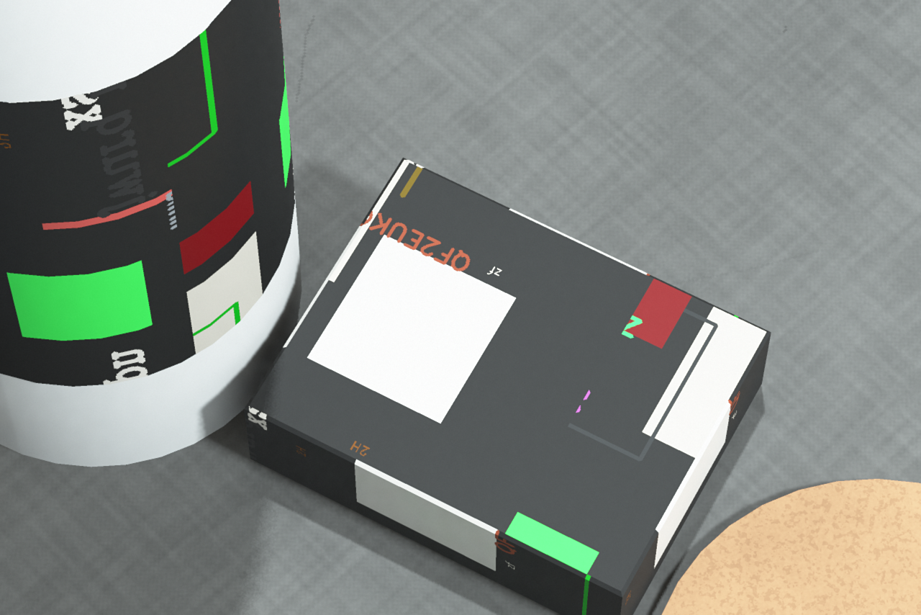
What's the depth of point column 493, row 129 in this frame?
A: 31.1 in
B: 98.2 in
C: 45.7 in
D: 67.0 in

A

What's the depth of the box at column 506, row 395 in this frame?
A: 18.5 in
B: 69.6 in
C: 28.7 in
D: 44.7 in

C

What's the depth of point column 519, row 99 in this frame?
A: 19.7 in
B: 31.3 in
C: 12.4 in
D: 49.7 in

B

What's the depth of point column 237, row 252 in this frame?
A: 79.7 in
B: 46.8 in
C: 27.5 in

C

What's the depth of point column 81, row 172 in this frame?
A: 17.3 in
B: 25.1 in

B

